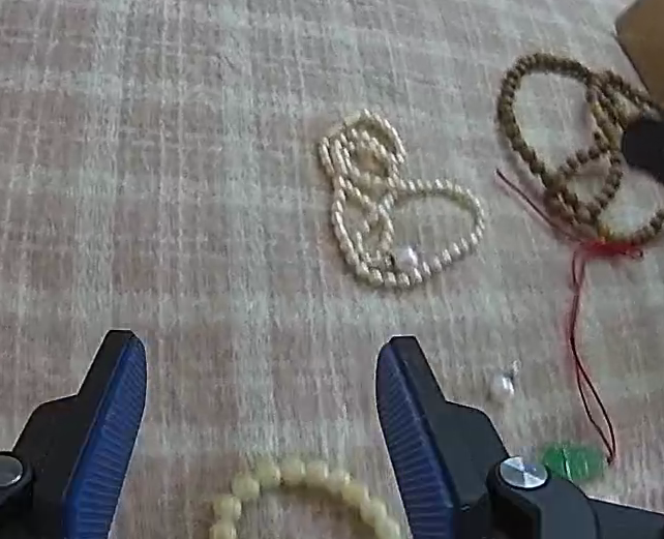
### I need to know which is nearer the camera, the point at (x=659, y=175) or the point at (x=625, y=82).
The point at (x=659, y=175)

### What's the 3D distance the point at (x=210, y=452) to the point at (x=184, y=219) (cm)?
Approx. 7.4 centimetres

### Estimate depth: the point at (x=210, y=452). Measure in cm.
Approx. 17.6 centimetres

### Tell me the distance between the camera and the point at (x=355, y=536). Measure in cm.
Approx. 18.3 centimetres

### I need to know: is the point at (x=184, y=219) over 46 centimetres from the camera?
No

### Depth reading at the point at (x=14, y=37) (cm)?
Approx. 19.7 centimetres

### I want to know how far the point at (x=202, y=275) is from the camera. Measure in cm.
Approx. 19.5 centimetres

